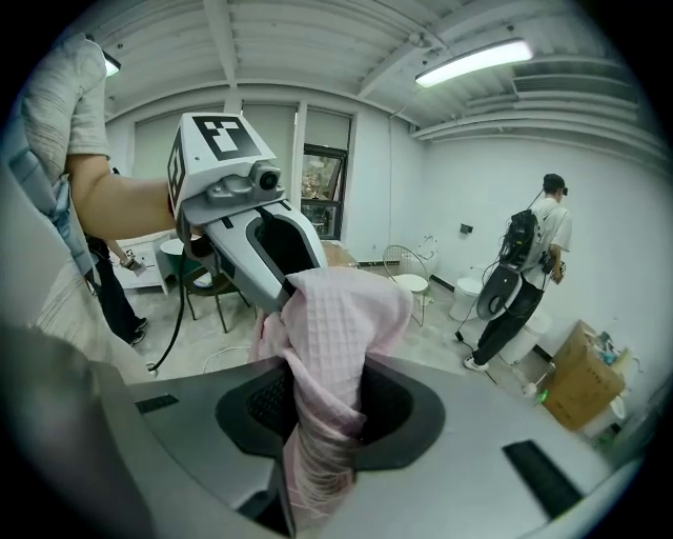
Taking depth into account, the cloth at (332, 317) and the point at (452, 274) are 3.08 m apart.
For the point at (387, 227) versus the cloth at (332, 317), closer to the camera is the cloth at (332, 317).
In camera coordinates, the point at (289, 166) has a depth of 2.07 m.
